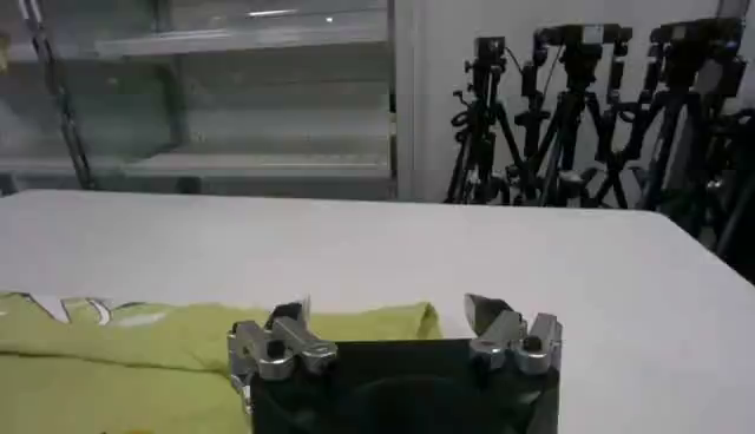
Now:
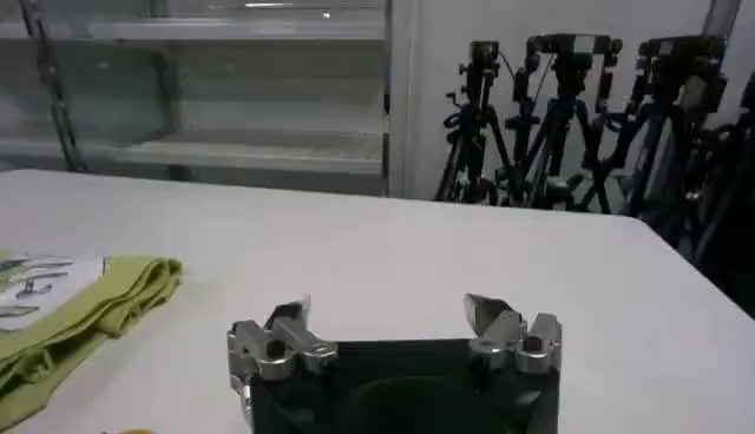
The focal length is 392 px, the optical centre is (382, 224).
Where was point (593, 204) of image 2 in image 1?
[609, 197]
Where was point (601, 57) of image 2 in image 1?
[610, 46]
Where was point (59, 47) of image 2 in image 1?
[67, 66]
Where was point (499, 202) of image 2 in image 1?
[511, 199]
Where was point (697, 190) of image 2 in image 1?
[718, 179]
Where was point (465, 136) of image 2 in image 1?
[474, 134]
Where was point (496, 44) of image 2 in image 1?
[501, 39]
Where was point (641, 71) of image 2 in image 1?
[653, 58]
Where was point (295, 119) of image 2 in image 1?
[302, 125]
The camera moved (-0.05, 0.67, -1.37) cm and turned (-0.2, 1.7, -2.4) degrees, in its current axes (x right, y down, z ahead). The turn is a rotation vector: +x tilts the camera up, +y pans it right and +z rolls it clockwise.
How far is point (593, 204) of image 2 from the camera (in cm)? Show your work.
In image 1: (609, 197)
Lens distortion: small
Corrected for the turn = (609, 197) rotated by (0.2, -1.7, 2.4) degrees = (595, 205)
Disparity in x = 595 − 593 = 2 px, too small to triangulate
Depth by eye ≈ 142.4 cm
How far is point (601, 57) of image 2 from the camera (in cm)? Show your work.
In image 1: (610, 46)
Lens distortion: small
Corrected for the turn = (610, 46) rotated by (0.2, -1.7, 2.4) degrees = (602, 57)
Disparity in x = 602 − 601 = 1 px, too small to triangulate
Depth by eye ≈ 131.3 cm
